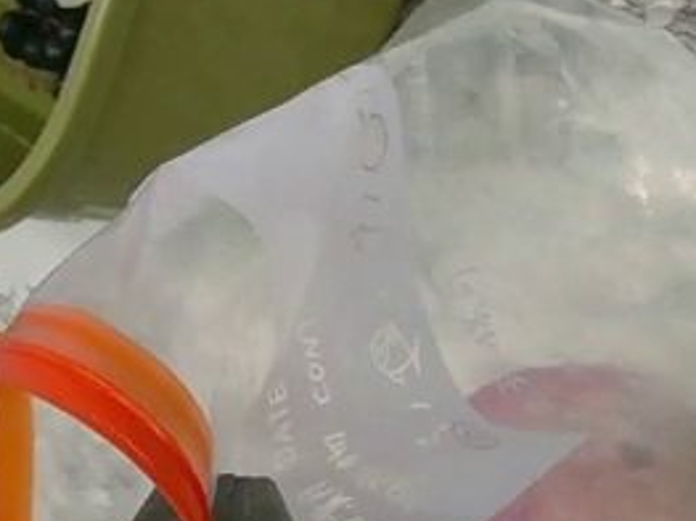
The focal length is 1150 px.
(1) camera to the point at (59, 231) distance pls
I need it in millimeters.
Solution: ~637 millimeters
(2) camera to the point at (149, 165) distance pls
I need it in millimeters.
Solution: ~409 millimeters
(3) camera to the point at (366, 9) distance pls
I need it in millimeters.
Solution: ~458 millimeters
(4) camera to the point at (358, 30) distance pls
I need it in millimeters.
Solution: ~459 millimeters
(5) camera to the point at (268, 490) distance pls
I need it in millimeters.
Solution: ~133 millimeters
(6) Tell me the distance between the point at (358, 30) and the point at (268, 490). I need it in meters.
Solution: ~0.346 meters
